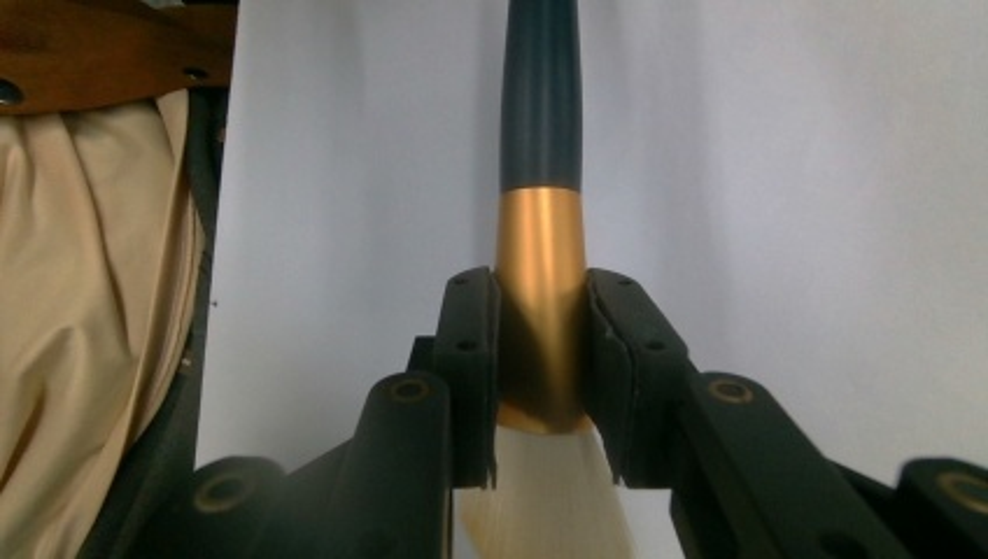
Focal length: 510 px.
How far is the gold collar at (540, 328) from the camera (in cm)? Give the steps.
Real size: about 4.1 cm
Edges: (539, 187), (542, 431)
Size in the image = sqrt((542 - 539)^2 + (431 - 187)^2) = 244 px
Distance from the camera = focal length * real size / size in the image = 510 * 4.1 / 244 = 8.6 cm
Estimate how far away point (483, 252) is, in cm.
17.2
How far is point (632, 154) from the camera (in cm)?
17.1
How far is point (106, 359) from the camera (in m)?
0.239
